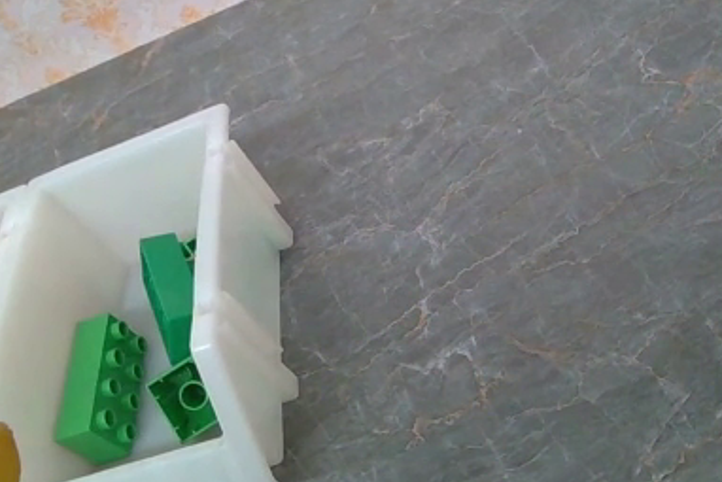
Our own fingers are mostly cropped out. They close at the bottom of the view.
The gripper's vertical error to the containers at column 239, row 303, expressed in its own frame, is 103 mm down.
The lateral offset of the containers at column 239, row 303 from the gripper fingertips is 62 mm left.
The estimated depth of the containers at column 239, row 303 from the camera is 301 mm.
